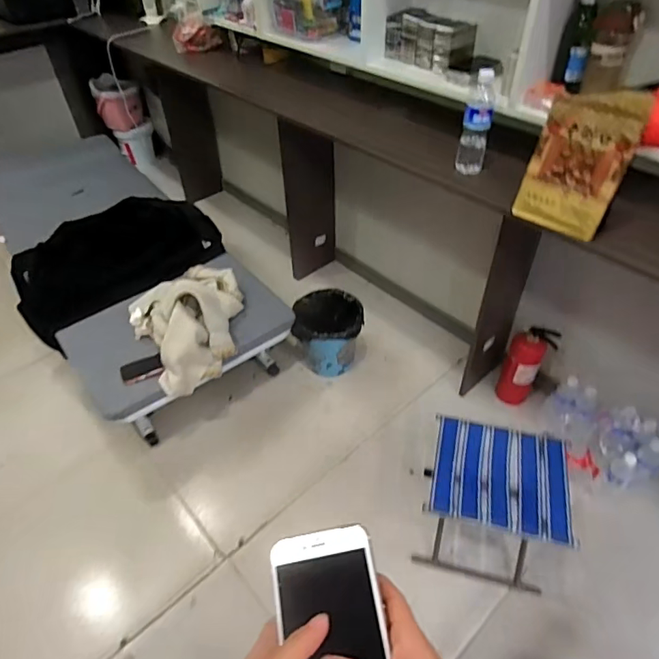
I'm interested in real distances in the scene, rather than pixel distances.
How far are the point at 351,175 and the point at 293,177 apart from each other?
0.23 meters

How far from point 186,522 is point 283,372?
61.9 centimetres

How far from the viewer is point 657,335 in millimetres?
1352

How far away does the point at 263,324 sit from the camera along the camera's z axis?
1626mm

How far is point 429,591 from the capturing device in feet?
4.27

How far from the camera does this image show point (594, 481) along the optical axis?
4.613 ft

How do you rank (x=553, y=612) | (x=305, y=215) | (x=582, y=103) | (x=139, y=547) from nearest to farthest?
(x=582, y=103)
(x=553, y=612)
(x=139, y=547)
(x=305, y=215)

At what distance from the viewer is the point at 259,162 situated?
8.111 feet

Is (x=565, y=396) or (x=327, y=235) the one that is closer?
(x=565, y=396)

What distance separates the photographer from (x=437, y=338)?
204.1cm

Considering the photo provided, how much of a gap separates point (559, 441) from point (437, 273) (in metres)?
0.78

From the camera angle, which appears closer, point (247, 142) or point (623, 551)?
point (623, 551)

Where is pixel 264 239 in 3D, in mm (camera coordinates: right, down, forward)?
(-325, -451, 2440)

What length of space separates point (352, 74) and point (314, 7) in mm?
233

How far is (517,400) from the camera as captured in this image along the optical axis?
1.72 m

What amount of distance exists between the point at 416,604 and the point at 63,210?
2.05 metres

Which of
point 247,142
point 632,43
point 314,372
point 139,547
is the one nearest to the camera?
point 632,43

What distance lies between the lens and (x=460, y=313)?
181.4 cm

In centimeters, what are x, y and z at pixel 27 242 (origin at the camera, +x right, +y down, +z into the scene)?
(-128.5, -37.0, 208.1)

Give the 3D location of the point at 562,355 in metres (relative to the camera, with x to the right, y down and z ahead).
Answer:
(0.758, 0.083, 1.592)

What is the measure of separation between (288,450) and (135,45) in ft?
6.56

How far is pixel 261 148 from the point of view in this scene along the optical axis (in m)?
2.42

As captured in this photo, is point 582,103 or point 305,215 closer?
point 582,103
